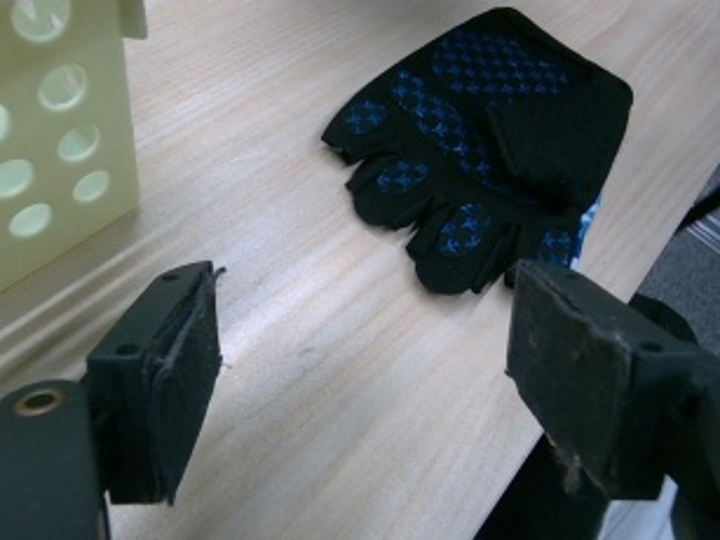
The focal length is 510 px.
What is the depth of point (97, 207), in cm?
12.6
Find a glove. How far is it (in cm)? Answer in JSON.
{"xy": [481, 127], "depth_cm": 17.9}
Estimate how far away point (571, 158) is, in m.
0.17
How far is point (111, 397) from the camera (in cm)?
6.5
